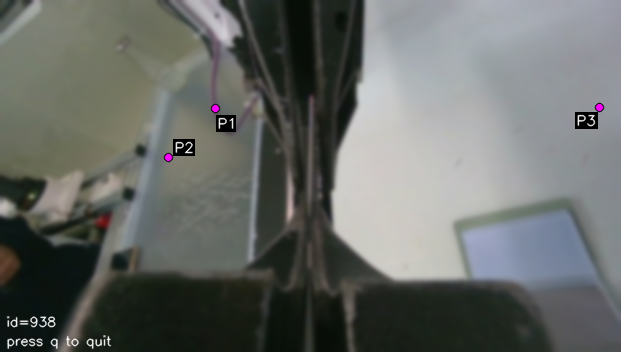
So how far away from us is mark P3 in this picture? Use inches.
Approx. 12.3 inches
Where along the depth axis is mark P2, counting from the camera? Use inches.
Approx. 28.6 inches
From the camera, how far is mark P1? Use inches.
Approx. 26.1 inches
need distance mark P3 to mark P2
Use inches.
Approx. 29.3 inches
